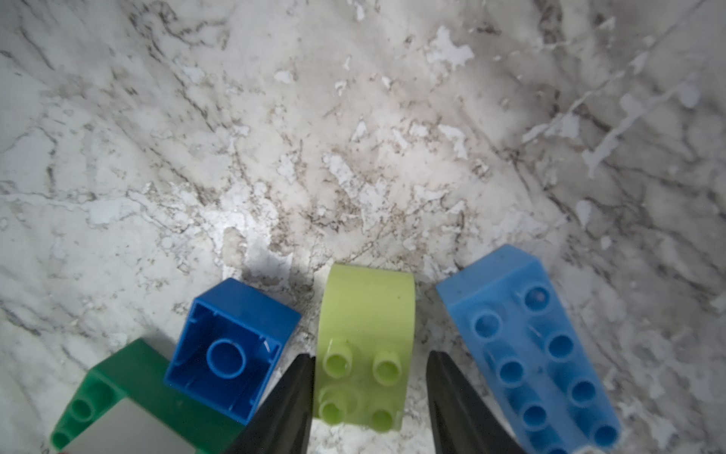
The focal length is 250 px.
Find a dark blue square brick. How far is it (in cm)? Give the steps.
Pixel: (238, 328)
Opposite edges: (185, 325), (273, 368)
Size in pixels = √((273 - 185)² + (368 - 325)²) = 98 px
True size ≈ 3.3 cm
Distance from the camera = focal length · true size / size in pixels = 250 · 3.3 / 98 = 8.4 cm
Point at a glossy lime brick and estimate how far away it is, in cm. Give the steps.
Pixel: (369, 298)
Opposite edges: (318, 342), (411, 354)
Size in pixels = √((411 - 318)² + (354 - 342)²) = 94 px
True size ≈ 3.1 cm
Distance from the camera = focal length · true size / size in pixels = 250 · 3.1 / 94 = 8.2 cm
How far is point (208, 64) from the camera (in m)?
0.093
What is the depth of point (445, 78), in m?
0.089
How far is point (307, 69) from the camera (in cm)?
9.1
